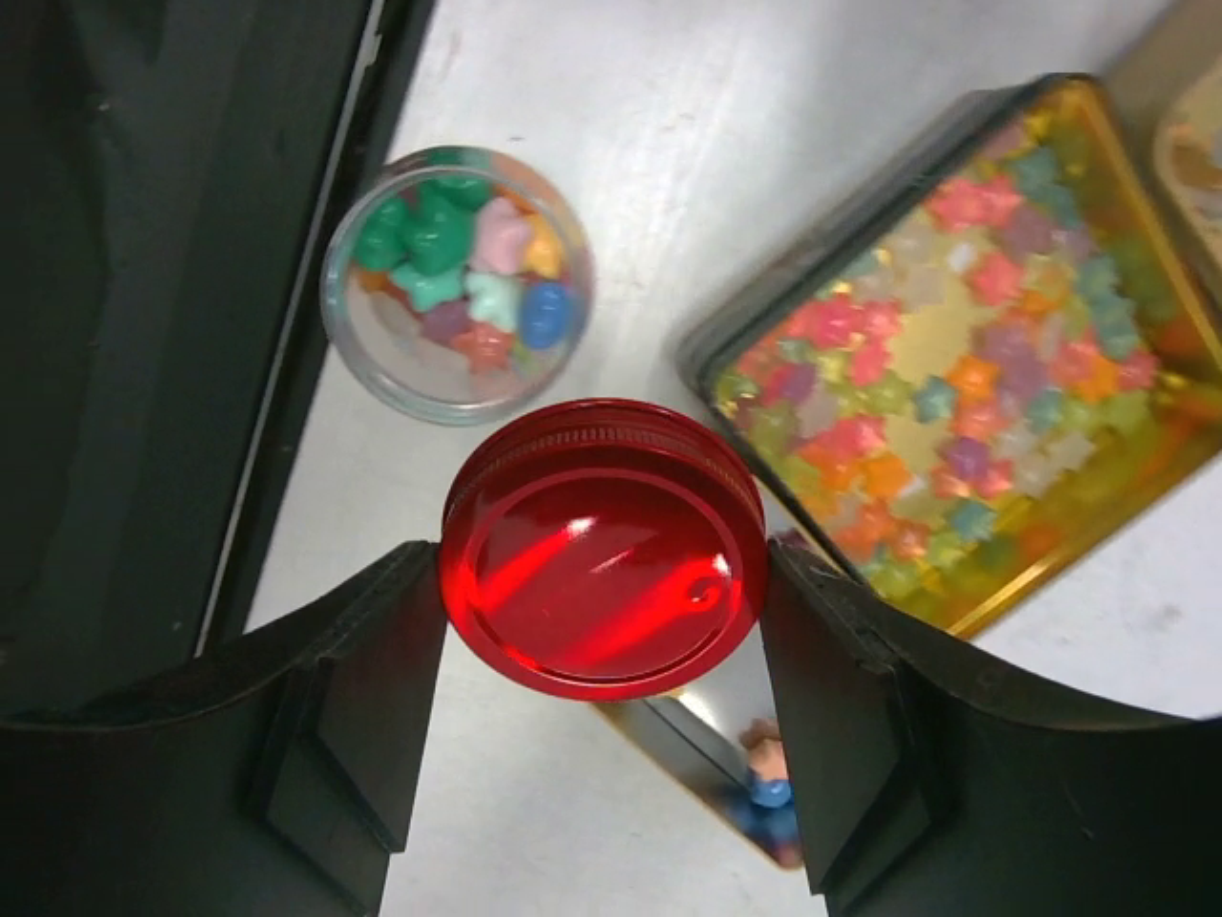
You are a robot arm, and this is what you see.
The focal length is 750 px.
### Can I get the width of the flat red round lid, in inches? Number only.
2.3

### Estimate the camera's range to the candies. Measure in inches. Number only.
8.9

